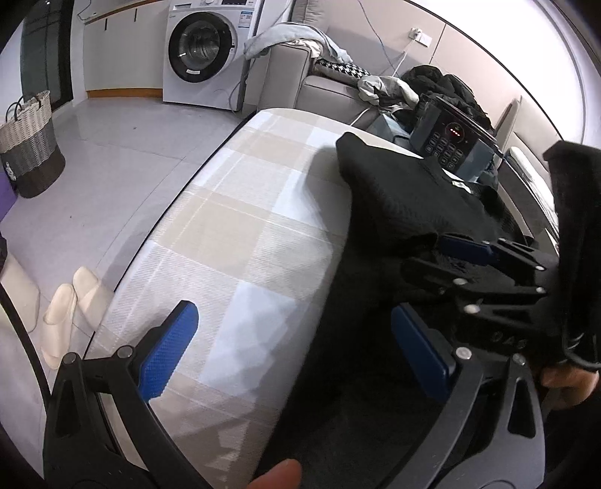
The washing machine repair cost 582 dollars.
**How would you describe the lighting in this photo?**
The room is brightly lit, with soft shadows falling on the cloth.

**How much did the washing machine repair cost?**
582 dollars

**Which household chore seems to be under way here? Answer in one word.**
Folding

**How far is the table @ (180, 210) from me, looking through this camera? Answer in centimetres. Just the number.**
19.0

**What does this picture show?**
Grippers with blue pads are held over a black garment on a checked cloth surface, in a room with a washing machine, a sofa and slippers on the floor.

